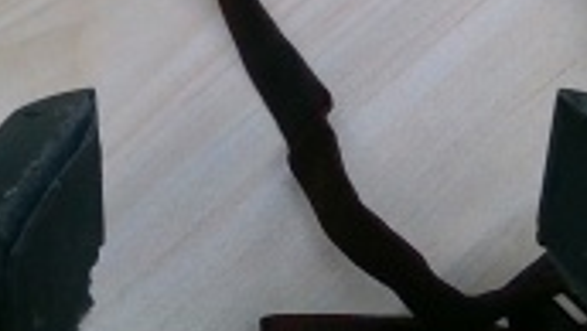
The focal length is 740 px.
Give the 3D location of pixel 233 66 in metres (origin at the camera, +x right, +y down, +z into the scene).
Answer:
(-0.014, -0.024, 0.173)

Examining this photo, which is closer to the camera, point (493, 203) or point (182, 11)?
point (493, 203)

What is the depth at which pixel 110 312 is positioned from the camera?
0.496ft

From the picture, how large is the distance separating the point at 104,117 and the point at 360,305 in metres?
0.07

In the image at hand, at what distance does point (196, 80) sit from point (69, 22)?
0.124 feet

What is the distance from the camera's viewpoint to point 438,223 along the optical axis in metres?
0.16

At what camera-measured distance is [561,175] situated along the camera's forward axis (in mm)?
99

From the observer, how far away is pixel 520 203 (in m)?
0.16

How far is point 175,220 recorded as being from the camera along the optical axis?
0.16 m

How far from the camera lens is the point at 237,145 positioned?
16.5 cm

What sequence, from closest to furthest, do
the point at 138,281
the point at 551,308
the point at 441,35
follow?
the point at 551,308 → the point at 138,281 → the point at 441,35

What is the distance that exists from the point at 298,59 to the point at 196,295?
5.7 cm

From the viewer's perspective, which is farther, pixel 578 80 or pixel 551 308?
pixel 578 80

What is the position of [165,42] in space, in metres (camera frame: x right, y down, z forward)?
(-0.031, -0.030, 0.177)

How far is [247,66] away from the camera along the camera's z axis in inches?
6.79

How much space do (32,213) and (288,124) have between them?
96 millimetres

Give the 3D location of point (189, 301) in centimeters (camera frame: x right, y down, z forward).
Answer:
(-2.1, 2.7, 15.1)

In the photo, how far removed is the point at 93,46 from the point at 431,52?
0.08 m

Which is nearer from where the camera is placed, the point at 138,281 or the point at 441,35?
the point at 138,281

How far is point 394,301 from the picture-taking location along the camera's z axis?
150mm

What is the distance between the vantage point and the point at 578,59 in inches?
6.68

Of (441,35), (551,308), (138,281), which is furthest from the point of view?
(441,35)

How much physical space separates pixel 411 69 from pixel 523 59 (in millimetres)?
26
